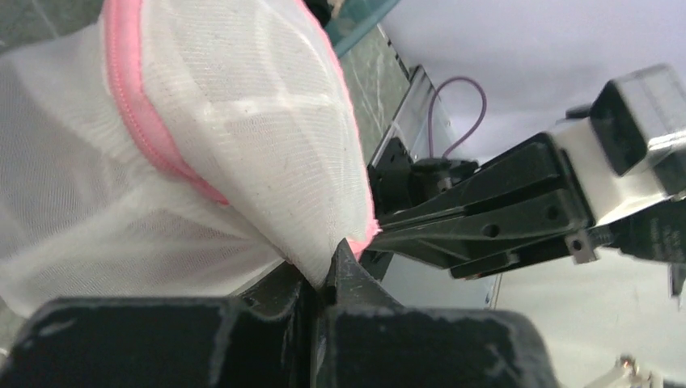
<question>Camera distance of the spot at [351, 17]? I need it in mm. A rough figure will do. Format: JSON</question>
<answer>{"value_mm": 448}</answer>
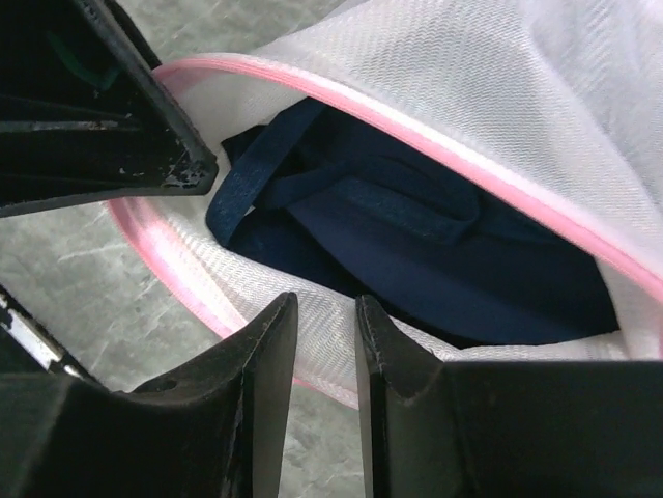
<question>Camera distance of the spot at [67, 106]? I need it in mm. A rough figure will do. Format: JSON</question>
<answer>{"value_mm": 107}</answer>
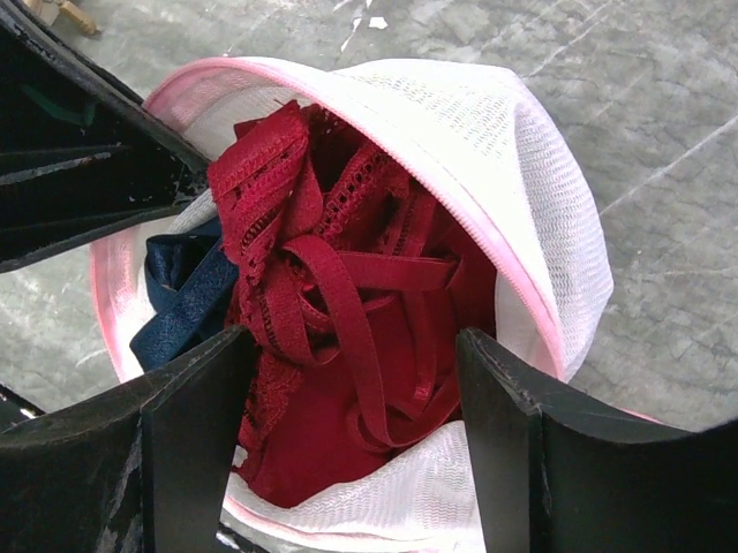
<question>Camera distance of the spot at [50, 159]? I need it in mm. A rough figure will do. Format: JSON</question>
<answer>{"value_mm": 129}</answer>
